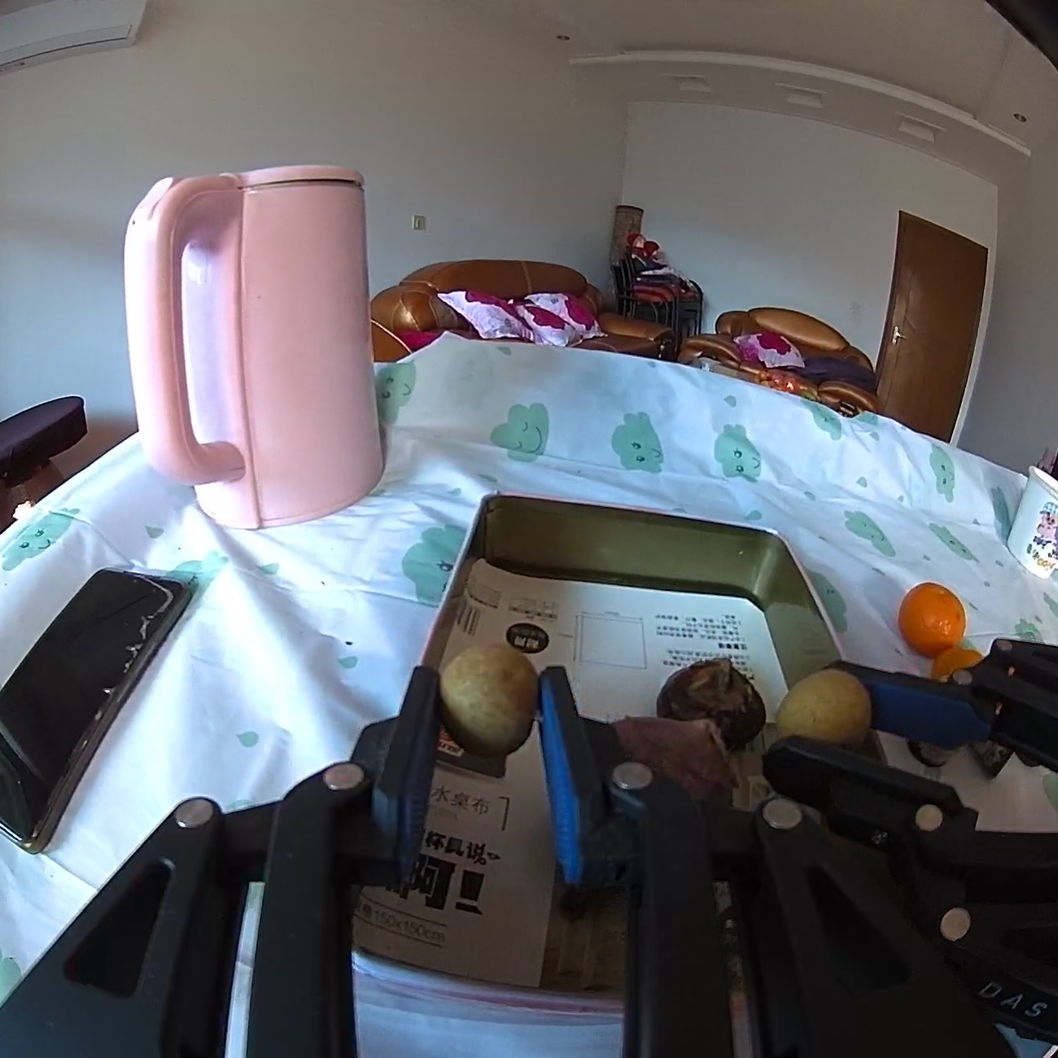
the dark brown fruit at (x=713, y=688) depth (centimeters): 16
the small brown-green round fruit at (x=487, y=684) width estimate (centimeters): 2
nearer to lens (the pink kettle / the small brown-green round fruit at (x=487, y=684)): small brown-green round fruit
